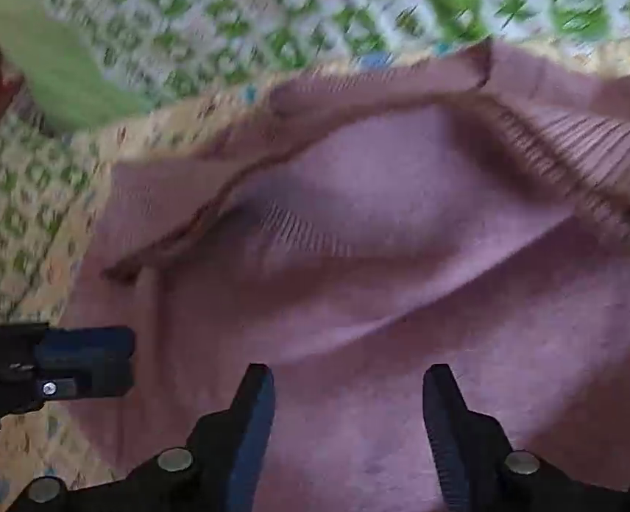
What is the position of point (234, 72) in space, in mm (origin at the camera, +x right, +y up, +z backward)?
(-79, 176, -406)

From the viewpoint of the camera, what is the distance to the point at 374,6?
27.3 centimetres

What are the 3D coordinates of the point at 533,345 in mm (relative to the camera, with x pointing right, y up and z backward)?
(84, -35, -158)

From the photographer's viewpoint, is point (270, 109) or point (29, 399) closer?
point (29, 399)

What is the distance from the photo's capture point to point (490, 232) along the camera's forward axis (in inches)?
6.83

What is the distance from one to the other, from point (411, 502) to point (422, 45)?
0.277 meters

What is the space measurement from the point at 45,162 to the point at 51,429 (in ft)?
1.245

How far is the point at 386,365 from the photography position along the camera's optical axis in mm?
185

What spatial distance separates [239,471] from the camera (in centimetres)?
8.2

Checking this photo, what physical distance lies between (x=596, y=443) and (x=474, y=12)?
250mm

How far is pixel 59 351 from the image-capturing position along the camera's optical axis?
163 millimetres

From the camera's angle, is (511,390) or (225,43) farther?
(225,43)

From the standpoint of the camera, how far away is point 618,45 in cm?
19.6

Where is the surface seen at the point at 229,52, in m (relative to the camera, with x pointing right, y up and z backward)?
(-0.081, 0.187, -0.385)

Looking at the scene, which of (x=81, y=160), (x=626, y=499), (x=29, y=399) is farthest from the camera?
(x=81, y=160)

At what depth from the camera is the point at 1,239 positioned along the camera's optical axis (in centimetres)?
51.9

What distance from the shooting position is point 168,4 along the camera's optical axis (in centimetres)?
34.3

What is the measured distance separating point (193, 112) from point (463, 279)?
346 mm

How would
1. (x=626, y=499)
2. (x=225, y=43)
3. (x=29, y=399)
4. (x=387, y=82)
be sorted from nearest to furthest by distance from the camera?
(x=626, y=499), (x=29, y=399), (x=387, y=82), (x=225, y=43)

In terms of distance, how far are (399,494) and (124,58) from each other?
47.6cm

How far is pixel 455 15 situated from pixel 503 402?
0.231m

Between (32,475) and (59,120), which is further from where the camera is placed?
(59,120)

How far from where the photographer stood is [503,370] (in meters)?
0.161
